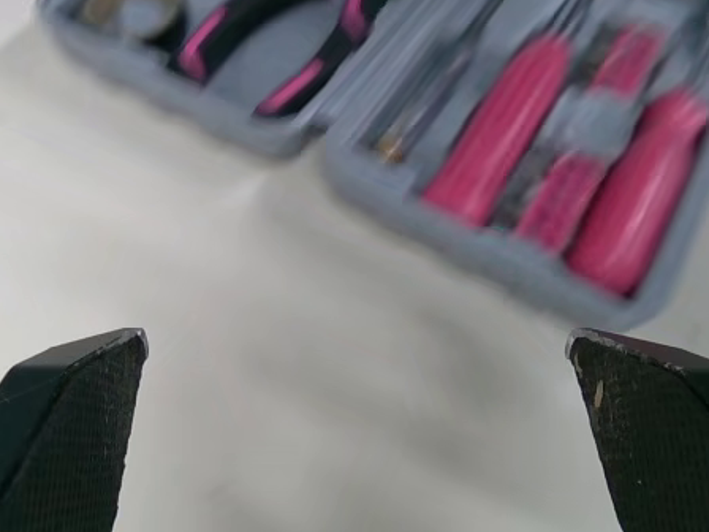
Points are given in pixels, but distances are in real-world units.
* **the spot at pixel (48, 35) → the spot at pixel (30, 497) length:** 24 cm
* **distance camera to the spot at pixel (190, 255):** 21 cm
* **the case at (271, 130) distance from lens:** 22 cm
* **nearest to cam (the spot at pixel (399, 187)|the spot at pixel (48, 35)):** the spot at pixel (399, 187)
